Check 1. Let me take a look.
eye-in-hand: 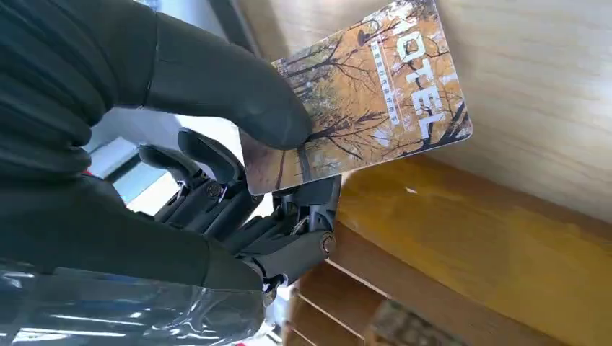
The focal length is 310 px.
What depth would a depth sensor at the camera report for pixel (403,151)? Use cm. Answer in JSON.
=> {"estimate_cm": 10.8}
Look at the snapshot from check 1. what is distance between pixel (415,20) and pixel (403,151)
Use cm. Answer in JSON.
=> {"estimate_cm": 4.5}
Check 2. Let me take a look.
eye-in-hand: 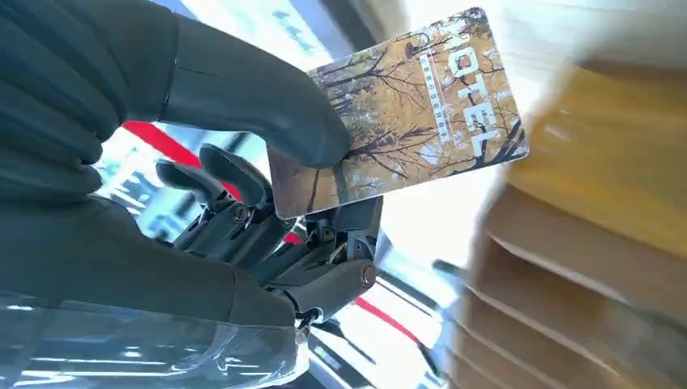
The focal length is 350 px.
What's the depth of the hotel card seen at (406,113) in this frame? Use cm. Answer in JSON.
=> {"estimate_cm": 11.4}
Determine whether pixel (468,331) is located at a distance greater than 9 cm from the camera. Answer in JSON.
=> {"estimate": true}
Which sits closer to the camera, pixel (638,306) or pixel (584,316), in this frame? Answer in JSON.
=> {"estimate": "pixel (638,306)"}
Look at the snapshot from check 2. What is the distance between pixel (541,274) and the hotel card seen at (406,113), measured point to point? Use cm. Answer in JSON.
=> {"estimate_cm": 6.8}
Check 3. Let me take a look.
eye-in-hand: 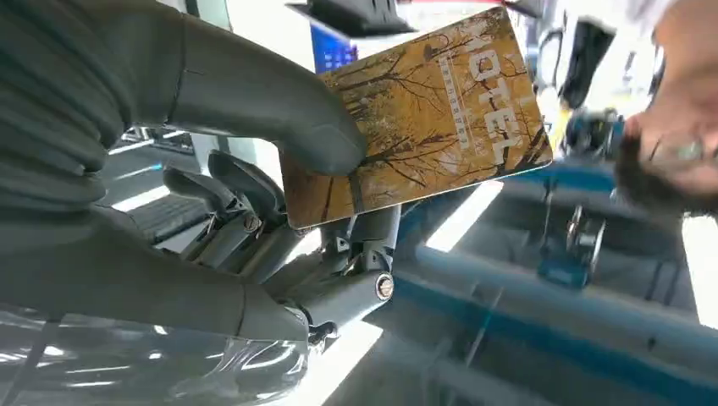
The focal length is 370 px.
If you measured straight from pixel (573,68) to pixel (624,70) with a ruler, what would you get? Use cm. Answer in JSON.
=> {"estimate_cm": 19.6}
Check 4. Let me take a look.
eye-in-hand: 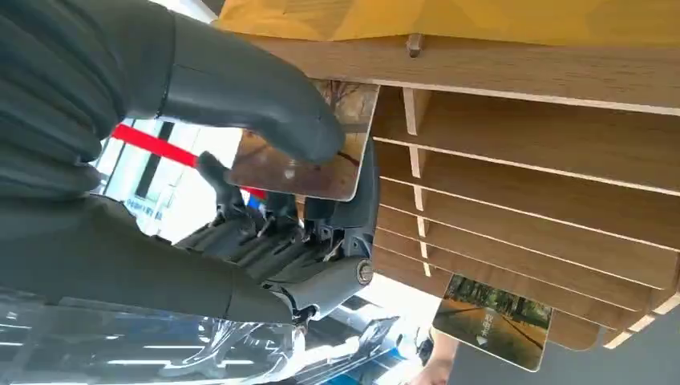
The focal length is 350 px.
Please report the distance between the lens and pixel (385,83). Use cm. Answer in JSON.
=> {"estimate_cm": 11.8}
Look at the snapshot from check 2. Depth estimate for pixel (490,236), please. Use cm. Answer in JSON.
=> {"estimate_cm": 10.1}
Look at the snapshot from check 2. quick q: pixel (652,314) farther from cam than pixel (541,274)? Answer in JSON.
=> {"estimate": false}
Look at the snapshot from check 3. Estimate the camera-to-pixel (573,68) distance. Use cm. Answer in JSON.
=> {"estimate_cm": 166.7}
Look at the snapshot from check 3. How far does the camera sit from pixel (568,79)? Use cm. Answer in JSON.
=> {"estimate_cm": 170.3}
